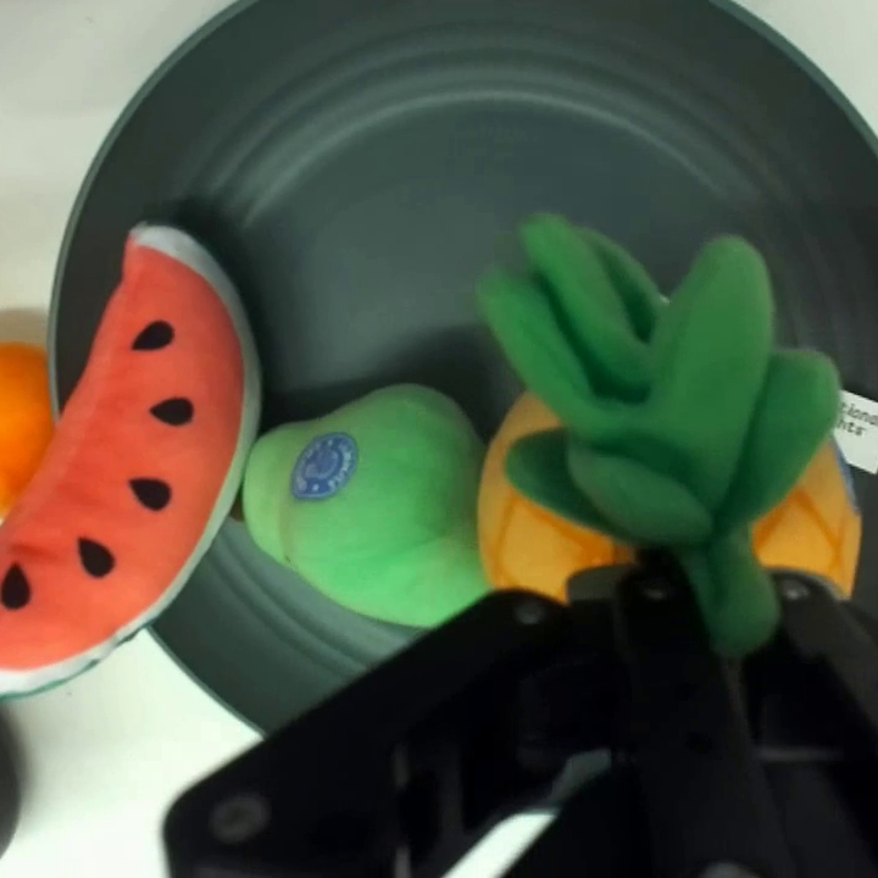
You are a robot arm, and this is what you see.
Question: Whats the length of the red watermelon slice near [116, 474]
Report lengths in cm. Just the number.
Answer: 12.1

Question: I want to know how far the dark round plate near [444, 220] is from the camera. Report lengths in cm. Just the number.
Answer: 25.4

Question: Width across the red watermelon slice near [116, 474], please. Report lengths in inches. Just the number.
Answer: 1.9

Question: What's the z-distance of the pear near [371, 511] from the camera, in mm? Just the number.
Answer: 225

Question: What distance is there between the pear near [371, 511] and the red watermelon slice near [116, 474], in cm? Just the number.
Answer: 7.0

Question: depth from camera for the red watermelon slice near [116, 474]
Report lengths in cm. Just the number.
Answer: 23.6

